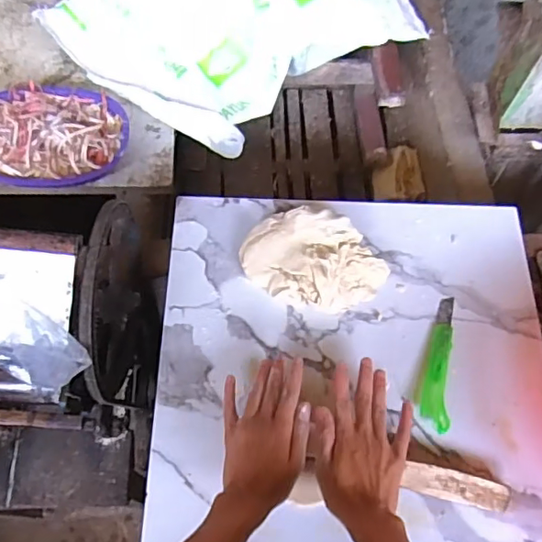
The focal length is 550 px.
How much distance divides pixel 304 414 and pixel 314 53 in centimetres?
80.3

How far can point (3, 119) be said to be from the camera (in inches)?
39.78

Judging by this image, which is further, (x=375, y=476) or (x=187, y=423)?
(x=187, y=423)

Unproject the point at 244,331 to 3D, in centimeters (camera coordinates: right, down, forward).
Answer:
(-3.4, 8.0, 71.0)

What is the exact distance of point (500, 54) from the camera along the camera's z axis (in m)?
1.118

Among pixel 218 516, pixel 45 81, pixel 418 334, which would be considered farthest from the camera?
pixel 45 81

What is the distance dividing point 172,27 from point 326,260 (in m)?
0.639

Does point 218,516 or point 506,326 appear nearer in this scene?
point 218,516

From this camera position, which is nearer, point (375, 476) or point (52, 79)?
point (375, 476)

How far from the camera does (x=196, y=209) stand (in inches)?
31.17

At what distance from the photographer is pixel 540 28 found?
3.130ft

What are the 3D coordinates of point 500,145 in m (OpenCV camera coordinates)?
(0.459, -0.249, 1.117)

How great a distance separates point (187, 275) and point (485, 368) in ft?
1.332

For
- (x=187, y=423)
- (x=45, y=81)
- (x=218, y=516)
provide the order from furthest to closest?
(x=45, y=81)
(x=187, y=423)
(x=218, y=516)

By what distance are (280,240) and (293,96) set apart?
2.642ft

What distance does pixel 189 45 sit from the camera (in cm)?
107.8

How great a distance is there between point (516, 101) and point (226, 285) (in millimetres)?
701

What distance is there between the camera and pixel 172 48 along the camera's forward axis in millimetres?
1077

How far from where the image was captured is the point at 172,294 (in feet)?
2.384

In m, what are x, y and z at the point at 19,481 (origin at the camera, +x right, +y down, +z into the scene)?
(-0.382, 0.322, 0.815)

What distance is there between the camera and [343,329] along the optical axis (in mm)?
718

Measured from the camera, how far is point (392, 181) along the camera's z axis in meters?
1.270

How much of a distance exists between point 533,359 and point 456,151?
1.885 ft
